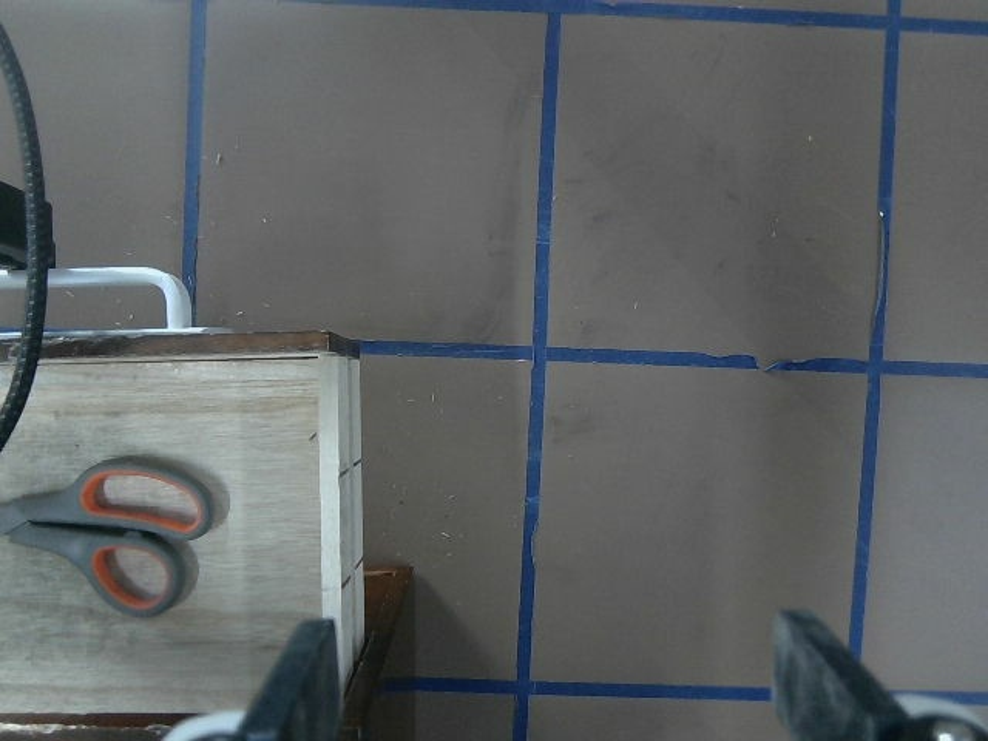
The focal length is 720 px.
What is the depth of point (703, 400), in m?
0.504
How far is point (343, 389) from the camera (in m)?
0.338
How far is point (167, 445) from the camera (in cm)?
36.0
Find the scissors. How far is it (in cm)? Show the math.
Position in the image: (73, 524)
Edge pixels: (80, 569), (149, 463)
Span in pixels = sqrt((149 - 80)^2 + (569 - 463)^2) = 126 px
Actual span ≈ 6.6 cm
Distance from the camera = focal length * actual span / span in pixels = 720 * 6.6 / 126 = 37.7 cm
